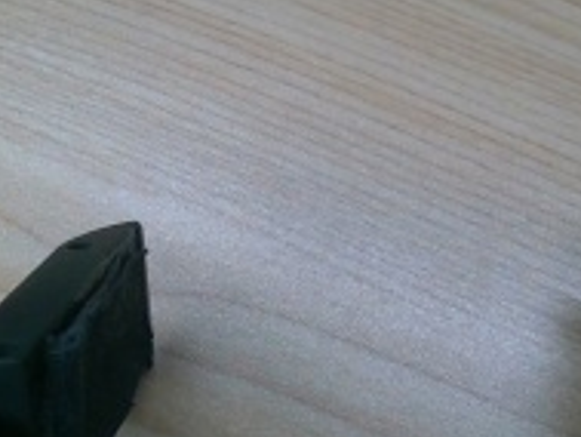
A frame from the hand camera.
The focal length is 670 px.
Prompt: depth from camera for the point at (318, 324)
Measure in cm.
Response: About 10.8 cm.

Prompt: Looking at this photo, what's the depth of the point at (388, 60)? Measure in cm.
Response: It's about 13.4 cm away.

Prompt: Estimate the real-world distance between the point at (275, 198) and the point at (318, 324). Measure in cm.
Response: It's about 2.5 cm.

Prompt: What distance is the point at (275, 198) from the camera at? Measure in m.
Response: Estimated at 0.120 m.

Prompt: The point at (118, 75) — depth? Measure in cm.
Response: Maybe 13.5 cm.

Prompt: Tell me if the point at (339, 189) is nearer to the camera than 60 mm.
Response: No.

